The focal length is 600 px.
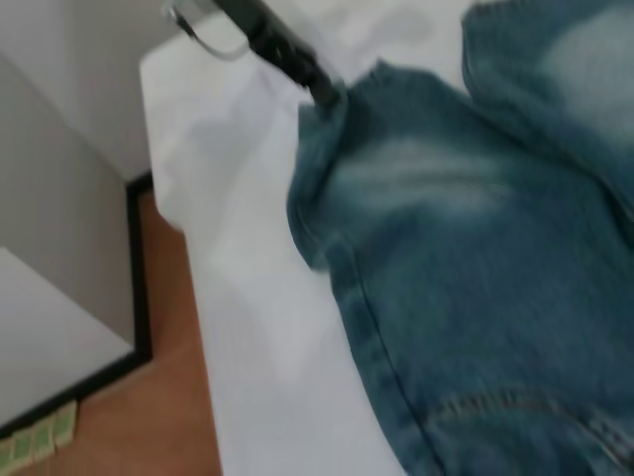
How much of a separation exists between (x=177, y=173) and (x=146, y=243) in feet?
4.045

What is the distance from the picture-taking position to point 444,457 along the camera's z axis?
32.4cm

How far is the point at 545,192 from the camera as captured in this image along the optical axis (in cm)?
40.6

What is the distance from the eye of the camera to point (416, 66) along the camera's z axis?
1.915 ft

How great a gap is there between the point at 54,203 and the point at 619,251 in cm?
134.0

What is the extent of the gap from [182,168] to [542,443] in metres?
0.464

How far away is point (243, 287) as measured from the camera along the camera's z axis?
0.481 meters

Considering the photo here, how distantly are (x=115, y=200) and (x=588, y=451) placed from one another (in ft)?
5.496

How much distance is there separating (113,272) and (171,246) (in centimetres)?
23.3

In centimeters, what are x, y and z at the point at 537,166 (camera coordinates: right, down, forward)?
(15.0, -5.2, 42.5)

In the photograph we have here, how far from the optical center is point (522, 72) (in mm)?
498

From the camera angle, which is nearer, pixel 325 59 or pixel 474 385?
pixel 474 385

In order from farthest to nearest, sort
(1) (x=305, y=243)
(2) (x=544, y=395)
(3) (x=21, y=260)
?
(3) (x=21, y=260) > (1) (x=305, y=243) > (2) (x=544, y=395)

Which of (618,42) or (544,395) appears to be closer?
(544,395)

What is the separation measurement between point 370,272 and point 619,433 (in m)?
0.183

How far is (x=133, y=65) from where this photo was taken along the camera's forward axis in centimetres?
158.6

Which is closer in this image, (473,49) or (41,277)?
(473,49)

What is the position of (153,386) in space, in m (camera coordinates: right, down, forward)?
(-0.401, 0.345, 1.419)

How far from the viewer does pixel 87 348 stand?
1.403 meters

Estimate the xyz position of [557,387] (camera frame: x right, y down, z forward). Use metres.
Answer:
(0.124, 0.078, 0.321)

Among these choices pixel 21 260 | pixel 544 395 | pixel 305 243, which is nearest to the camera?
pixel 544 395

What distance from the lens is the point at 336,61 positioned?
0.657 meters

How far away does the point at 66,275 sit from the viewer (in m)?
1.329
